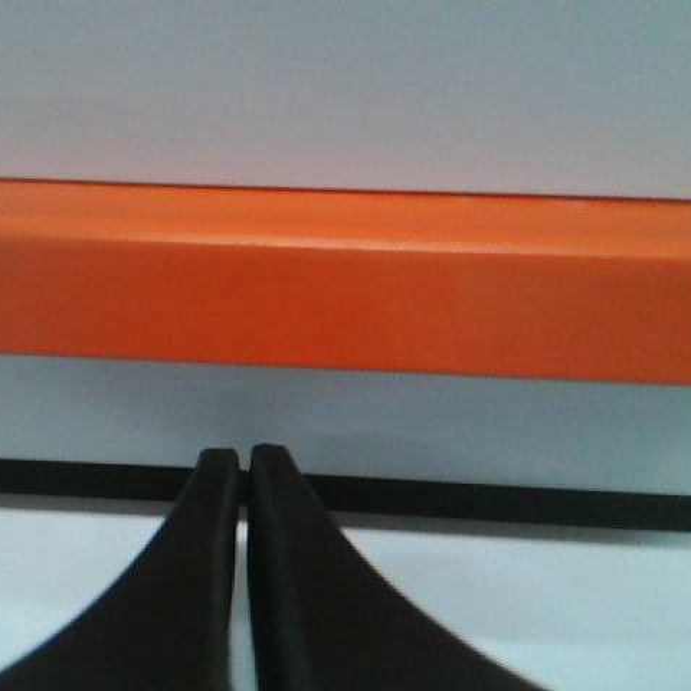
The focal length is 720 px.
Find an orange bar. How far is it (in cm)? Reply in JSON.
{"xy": [462, 284], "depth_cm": 10.1}
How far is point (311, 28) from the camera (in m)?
0.097
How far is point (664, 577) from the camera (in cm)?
13.9
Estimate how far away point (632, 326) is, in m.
0.102
